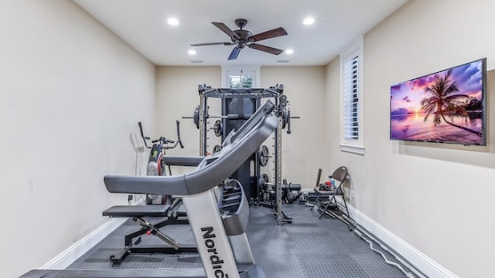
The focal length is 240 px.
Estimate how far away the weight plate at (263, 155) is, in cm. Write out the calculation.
Endpoints: (264, 144), (264, 166)
Physical span ≈ 35.0 cm
Span in pixels = 166 - 144 = 22 px
Distance from the camera = focal length · physical span / span in pixels = 240 · 35.0 / 22 = 381.8 cm
